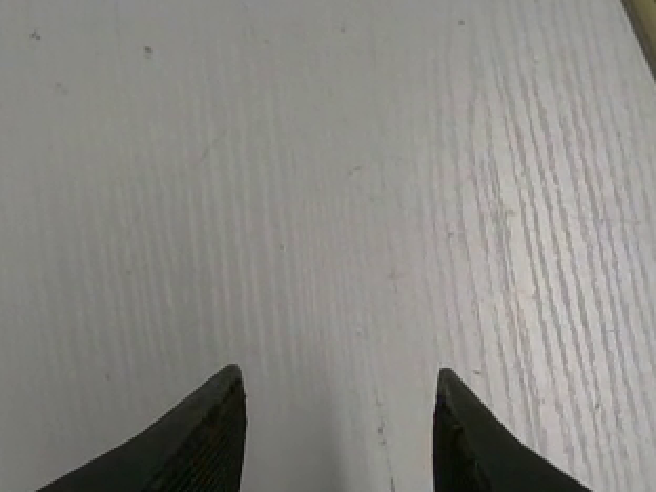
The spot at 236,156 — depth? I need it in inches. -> Somewhere near 9.8 in.
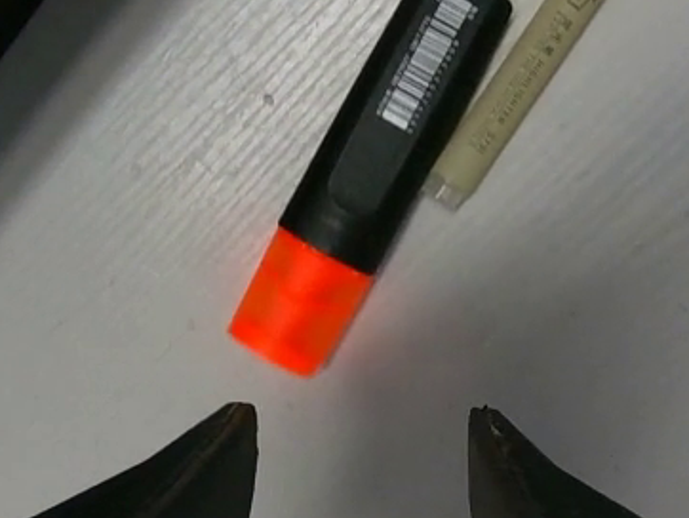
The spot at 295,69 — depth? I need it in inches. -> Somewhere near 7.7 in.
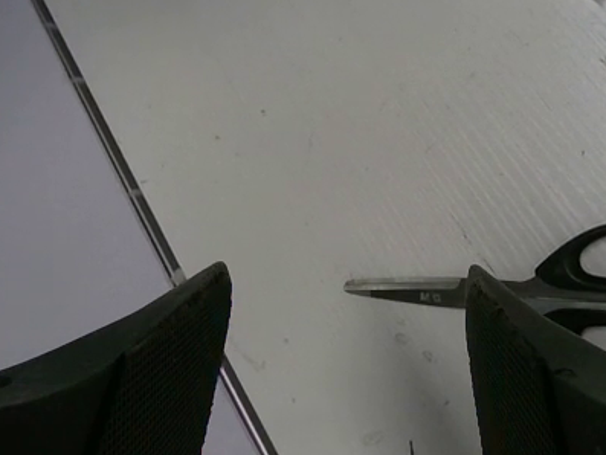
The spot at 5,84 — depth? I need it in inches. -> Somewhere near 18.4 in.
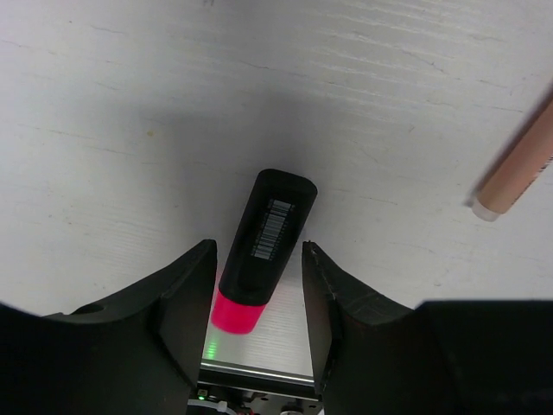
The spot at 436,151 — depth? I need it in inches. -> Somewhere near 4.8 in.
